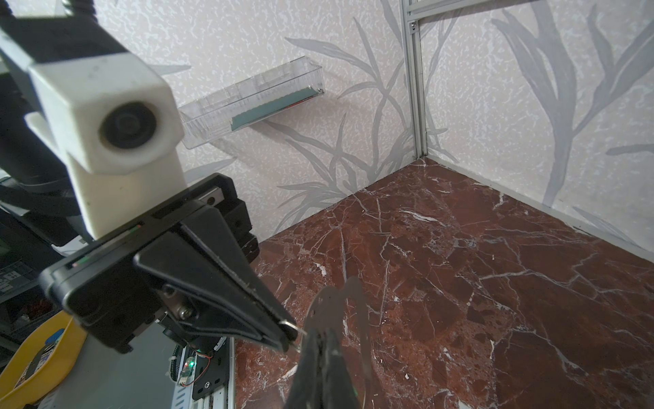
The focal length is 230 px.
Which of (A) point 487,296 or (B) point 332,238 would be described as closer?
(A) point 487,296

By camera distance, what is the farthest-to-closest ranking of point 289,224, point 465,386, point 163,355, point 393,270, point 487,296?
point 289,224
point 163,355
point 393,270
point 487,296
point 465,386

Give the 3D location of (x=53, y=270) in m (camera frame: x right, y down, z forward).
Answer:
(-0.121, 0.027, 0.105)

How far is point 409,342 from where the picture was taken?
1.282 ft

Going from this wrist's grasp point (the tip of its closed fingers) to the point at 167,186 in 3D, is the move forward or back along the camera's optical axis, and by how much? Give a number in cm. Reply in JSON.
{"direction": "forward", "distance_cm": 3.8}

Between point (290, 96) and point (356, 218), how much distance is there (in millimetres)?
351

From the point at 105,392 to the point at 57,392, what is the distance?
0.550 ft

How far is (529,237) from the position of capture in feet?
1.486

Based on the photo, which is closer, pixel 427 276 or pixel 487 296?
pixel 487 296

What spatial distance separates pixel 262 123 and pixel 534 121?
63.4 cm

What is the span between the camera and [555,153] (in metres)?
0.458

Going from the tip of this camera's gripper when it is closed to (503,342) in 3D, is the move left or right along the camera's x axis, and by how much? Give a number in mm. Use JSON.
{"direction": "right", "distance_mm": 282}

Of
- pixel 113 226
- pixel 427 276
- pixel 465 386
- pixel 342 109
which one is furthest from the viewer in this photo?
pixel 342 109

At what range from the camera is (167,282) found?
11.2 centimetres

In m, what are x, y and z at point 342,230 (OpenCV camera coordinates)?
(0.068, 0.064, 0.653)

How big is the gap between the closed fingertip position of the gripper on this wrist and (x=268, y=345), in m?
0.034

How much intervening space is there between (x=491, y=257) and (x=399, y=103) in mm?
506

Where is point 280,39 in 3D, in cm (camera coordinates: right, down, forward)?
(-9.5, -39.4, 58.0)

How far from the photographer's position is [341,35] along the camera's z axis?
61.6 centimetres

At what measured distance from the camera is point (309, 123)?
0.695 meters

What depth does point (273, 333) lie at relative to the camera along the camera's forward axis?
10.4 centimetres

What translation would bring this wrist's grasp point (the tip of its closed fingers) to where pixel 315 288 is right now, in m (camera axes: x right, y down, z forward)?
(-0.007, 0.130, 0.444)

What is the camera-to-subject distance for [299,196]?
0.790 m

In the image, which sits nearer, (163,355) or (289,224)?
(163,355)

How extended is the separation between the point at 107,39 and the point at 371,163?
78.2 cm

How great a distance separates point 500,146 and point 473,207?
0.155 meters

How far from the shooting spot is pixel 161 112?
8.8 cm
